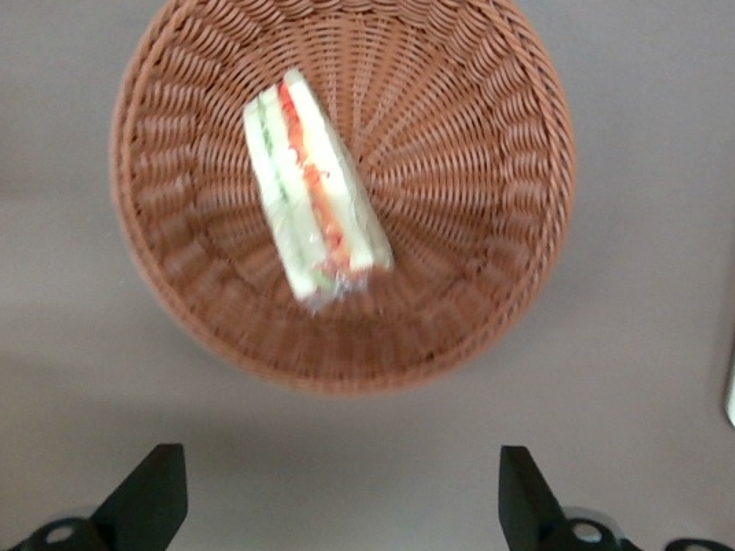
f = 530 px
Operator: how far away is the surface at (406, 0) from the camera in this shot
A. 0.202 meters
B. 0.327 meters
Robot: B.
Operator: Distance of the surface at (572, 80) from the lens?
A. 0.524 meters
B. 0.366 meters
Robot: B.
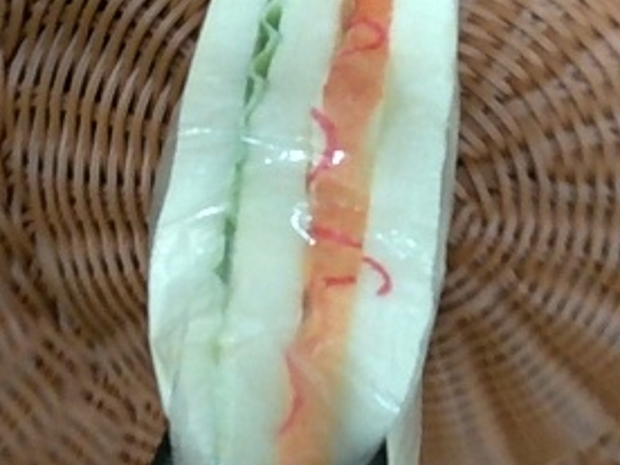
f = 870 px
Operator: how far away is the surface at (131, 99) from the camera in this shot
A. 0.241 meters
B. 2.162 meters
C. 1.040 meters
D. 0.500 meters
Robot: A.
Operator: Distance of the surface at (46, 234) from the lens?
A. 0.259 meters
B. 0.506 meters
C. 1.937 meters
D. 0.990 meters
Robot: A.
